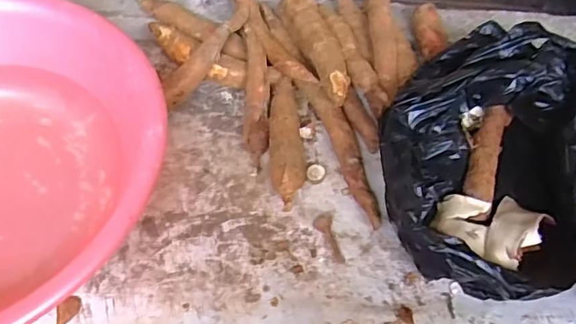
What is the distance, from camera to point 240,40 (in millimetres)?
666

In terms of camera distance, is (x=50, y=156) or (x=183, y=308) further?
(x=50, y=156)

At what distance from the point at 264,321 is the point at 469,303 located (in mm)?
197

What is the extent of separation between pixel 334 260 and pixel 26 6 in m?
0.423

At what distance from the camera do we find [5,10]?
548 mm

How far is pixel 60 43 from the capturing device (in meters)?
0.556

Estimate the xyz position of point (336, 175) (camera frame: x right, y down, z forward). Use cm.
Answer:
(5.4, 1.5, 59.1)

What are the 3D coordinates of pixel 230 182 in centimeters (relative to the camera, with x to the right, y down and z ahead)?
(-6.5, 2.3, 58.1)

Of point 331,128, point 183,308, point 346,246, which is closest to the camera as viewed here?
point 183,308

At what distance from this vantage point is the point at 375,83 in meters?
0.610

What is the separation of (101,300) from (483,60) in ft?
1.511

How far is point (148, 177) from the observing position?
17.25 inches

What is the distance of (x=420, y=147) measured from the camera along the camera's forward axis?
541 millimetres

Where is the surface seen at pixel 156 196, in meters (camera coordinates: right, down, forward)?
(-0.143, 0.038, 0.559)

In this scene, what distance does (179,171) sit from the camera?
58.0 centimetres

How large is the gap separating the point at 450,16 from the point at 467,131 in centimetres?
20.9

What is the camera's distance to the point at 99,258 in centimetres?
39.5

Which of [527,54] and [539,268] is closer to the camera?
[539,268]

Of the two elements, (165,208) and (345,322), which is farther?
(165,208)

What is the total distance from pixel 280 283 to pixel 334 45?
0.951ft

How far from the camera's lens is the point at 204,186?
0.573 meters

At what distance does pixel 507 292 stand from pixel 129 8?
23.12 inches

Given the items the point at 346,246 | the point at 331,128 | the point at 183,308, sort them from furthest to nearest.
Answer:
1. the point at 331,128
2. the point at 346,246
3. the point at 183,308
